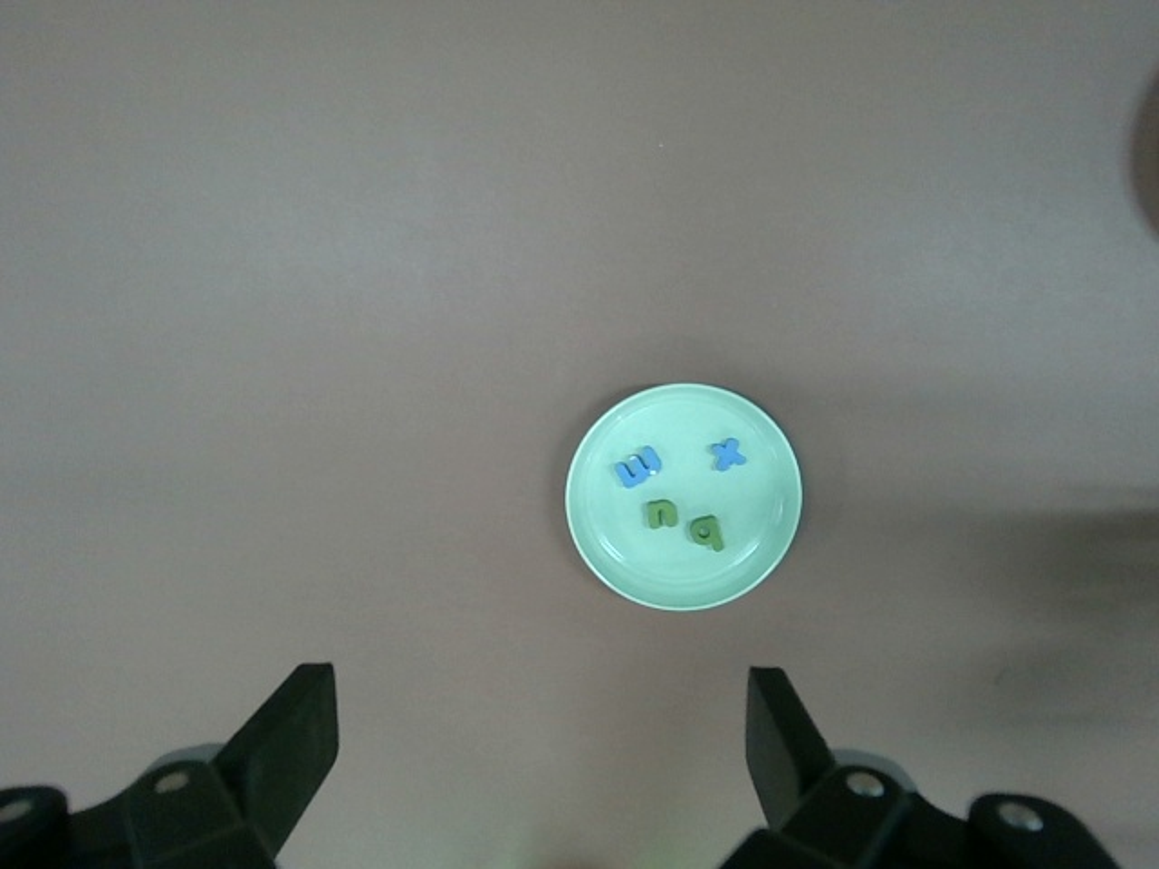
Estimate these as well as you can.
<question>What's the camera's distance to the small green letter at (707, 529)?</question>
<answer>approximately 61.8 cm</answer>
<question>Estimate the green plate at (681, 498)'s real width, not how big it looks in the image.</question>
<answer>approximately 20.0 cm</answer>
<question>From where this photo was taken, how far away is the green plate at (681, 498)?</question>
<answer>approximately 61.9 cm</answer>
